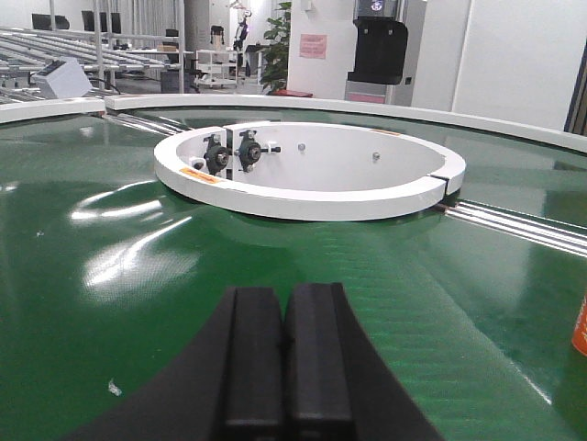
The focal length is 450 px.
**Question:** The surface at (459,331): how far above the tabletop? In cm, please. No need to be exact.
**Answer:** 0

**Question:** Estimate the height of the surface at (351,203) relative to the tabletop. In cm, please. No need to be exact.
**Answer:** 3

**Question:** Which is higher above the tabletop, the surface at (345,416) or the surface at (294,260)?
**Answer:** surface at (345,416)

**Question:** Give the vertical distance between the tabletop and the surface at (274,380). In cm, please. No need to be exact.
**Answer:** 18

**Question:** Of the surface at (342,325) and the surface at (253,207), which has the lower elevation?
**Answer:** surface at (253,207)

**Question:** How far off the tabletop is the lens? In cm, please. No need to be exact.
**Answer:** 25

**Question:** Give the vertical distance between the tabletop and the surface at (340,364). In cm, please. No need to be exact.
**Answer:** 19

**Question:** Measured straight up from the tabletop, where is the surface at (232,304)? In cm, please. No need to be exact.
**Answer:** 18

